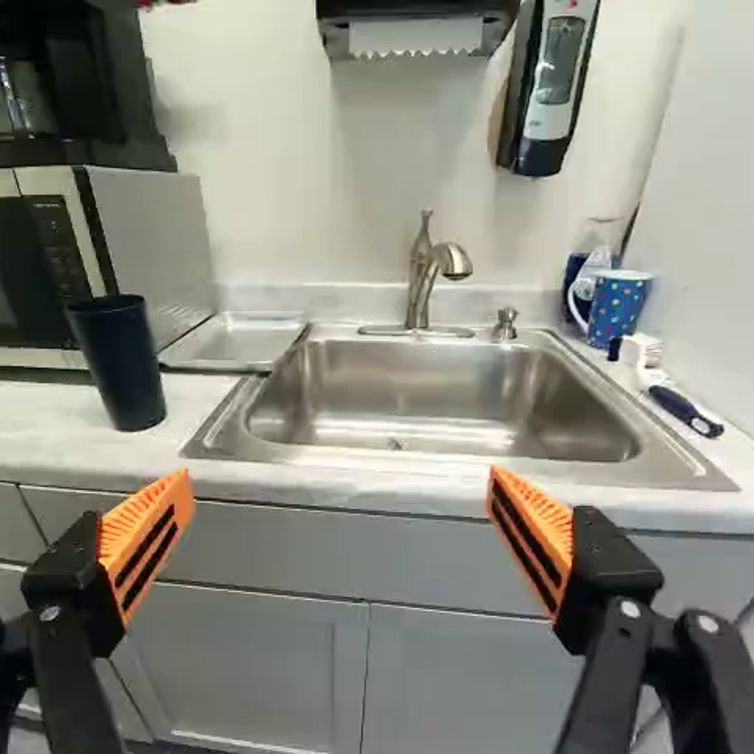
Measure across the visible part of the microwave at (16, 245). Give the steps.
True size ≈ 29.3 cm
Edge pixels: (11, 168), (25, 365)
Size in the image = √((25 − 11)² + (365 − 168)²) = 197 px
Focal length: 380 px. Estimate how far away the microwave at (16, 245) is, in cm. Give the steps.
Distance from the camera = focal length × true size / size in the image = 380 × 29.3 / 197 = 56.5 cm
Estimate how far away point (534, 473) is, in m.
0.415
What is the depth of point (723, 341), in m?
0.497
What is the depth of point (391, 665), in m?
0.551
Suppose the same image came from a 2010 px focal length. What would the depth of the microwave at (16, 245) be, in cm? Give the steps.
Distance from the camera = focal length × true size / size in the image = 2010 × 29.3 / 197 = 298.9 cm
